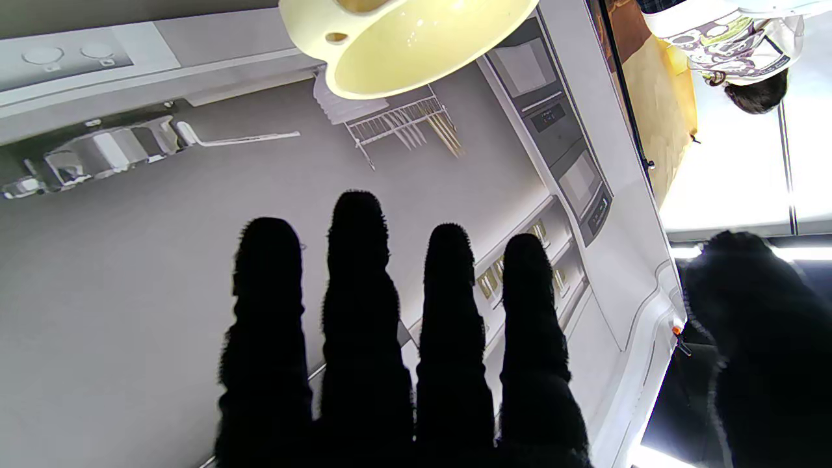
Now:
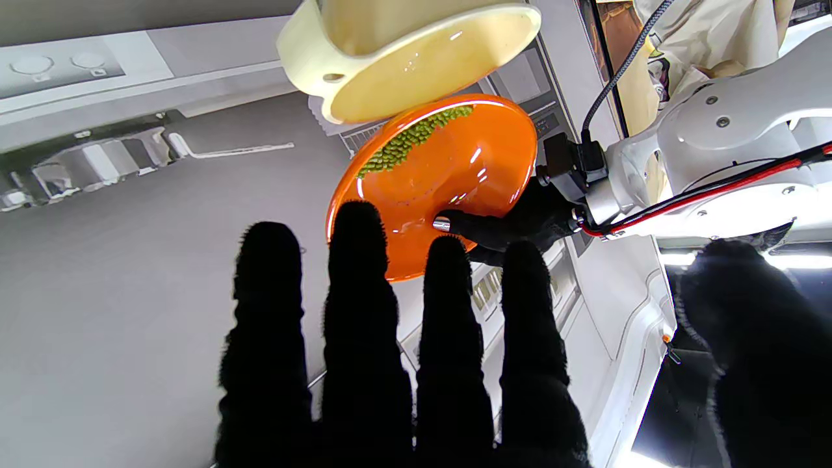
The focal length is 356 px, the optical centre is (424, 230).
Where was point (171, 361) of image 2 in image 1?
[183, 345]
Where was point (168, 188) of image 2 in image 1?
[176, 176]
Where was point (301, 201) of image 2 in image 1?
[307, 189]
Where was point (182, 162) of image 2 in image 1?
[190, 150]
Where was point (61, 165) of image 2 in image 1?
[73, 152]
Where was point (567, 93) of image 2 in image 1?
[573, 83]
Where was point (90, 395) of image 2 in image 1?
[104, 377]
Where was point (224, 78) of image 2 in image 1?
[230, 67]
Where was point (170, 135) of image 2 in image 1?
[178, 124]
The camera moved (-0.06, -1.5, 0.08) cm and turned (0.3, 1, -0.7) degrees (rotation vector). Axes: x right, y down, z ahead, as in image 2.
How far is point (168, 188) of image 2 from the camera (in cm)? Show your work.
In image 1: (176, 176)
Lens distortion: small
Without the rotation = (176, 176) rotated by (-0.3, -1, 0.7) degrees = (168, 174)
Shift in y = 174 − 188 = -14 px
Pixels from centre = 174 − 230 = -56 px
Depth = (focal length × move down − pixels from centre × move ahead) / shift = (356 × (-1.5) − (-56) × 0.08) / (-14) = (-534 − (-4.48)) / (-14) = -529.52 / (-14) = 37.8 cm
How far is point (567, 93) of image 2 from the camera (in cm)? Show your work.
In image 1: (573, 83)
Lens distortion: small
Without the rotation = (573, 83) rotated by (-0.3, -1, 0.7) degrees = (567, 88)
Shift in y = 88 − 93 = -5 px, too small to triangulate
Estimated depth ≈ 113.2 cm
